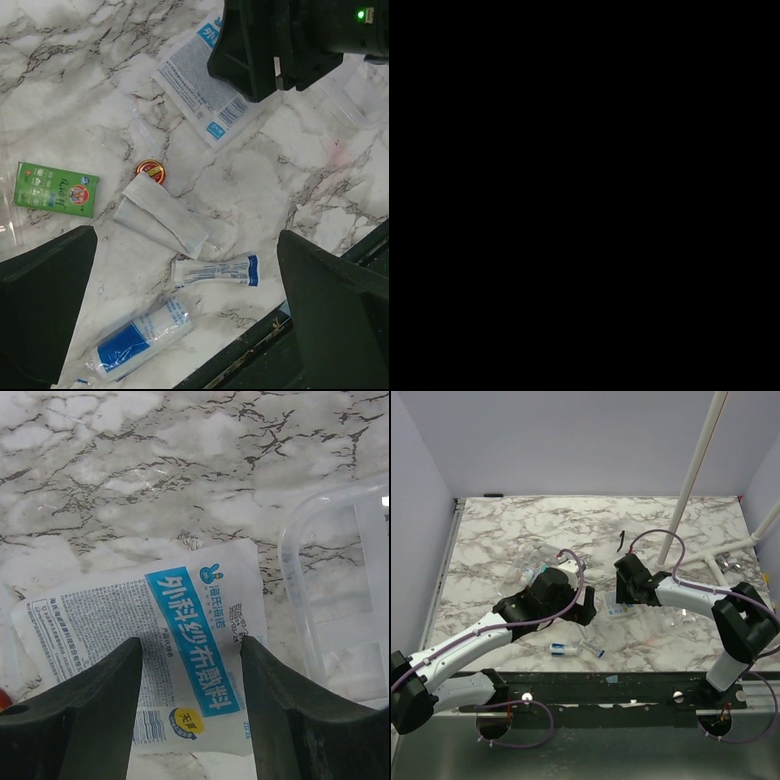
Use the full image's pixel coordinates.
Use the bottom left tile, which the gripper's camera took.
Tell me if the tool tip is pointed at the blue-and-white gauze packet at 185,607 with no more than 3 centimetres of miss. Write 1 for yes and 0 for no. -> 1
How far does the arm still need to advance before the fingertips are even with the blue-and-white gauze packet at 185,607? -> 11 millimetres
